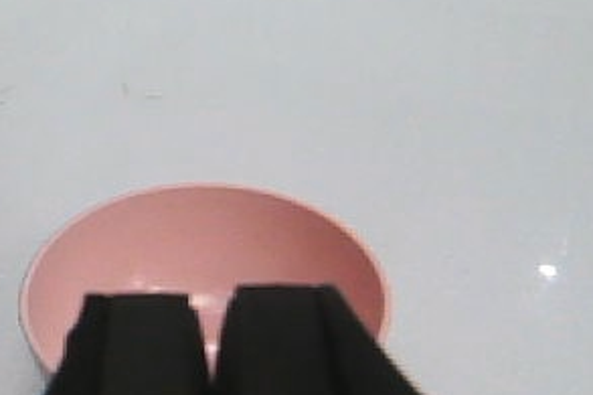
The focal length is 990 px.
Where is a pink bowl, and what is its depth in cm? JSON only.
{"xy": [197, 238], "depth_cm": 42.8}
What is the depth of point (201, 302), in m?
0.419
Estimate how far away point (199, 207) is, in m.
0.431
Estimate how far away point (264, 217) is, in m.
0.432
